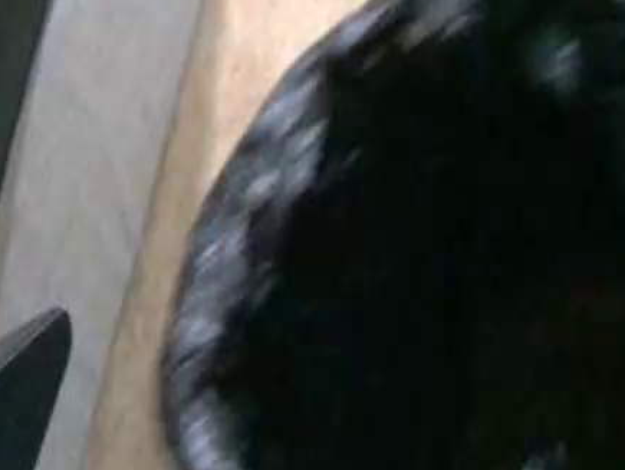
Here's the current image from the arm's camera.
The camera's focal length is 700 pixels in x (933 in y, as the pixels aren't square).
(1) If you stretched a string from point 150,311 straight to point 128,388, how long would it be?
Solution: approximately 2.2in
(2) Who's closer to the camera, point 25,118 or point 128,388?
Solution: point 25,118
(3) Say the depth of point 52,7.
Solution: approximately 17.9in
